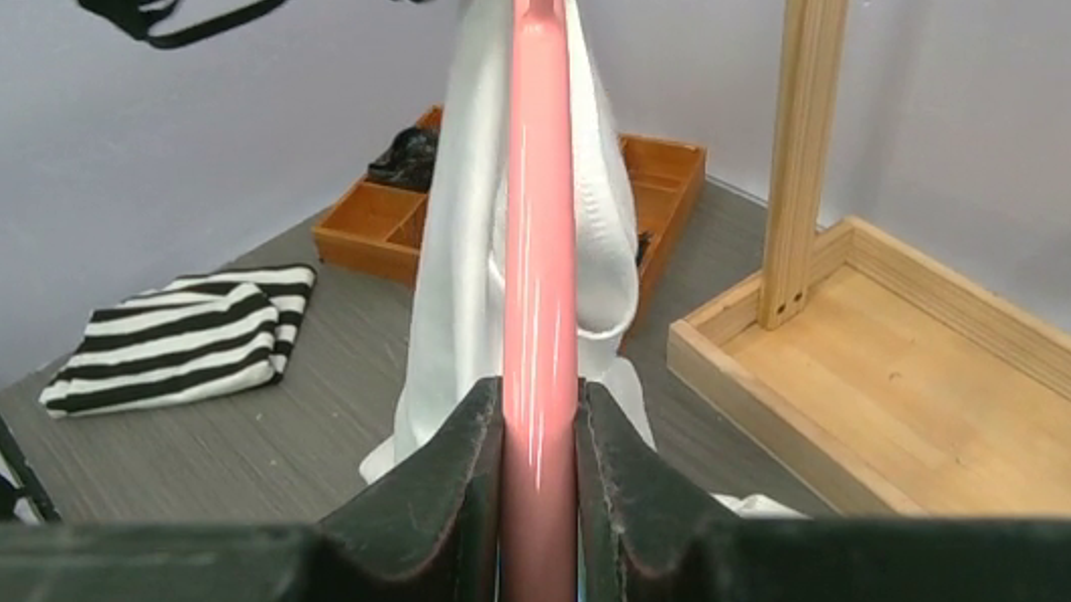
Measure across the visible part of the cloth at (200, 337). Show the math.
Actual size ≈ 21.5 cm
Opposite edges: (71, 356), (299, 324)
Size in the image = √((299 − 71)² + (356 − 324)²) = 230 px
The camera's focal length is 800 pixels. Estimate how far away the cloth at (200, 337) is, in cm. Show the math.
Distance from the camera = focal length × actual size ÷ size in the image = 800 × 21.5 ÷ 230 = 74.8 cm
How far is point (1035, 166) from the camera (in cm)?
65.9
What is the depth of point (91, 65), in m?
0.735
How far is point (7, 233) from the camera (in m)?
0.750
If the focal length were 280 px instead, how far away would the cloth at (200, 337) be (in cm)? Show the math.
Distance from the camera = focal length × actual size ÷ size in the image = 280 × 21.5 ÷ 230 = 26.2 cm
